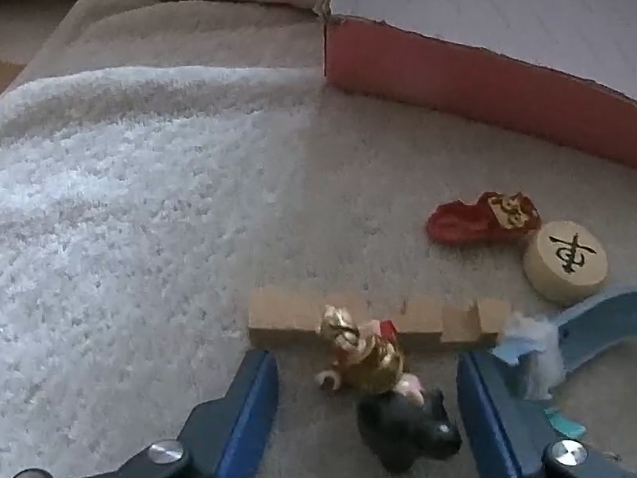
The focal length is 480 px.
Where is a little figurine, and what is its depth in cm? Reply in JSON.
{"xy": [404, 422], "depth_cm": 9.7}
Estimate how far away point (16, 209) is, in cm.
14.5
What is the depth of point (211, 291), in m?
0.141
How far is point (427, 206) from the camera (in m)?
0.176
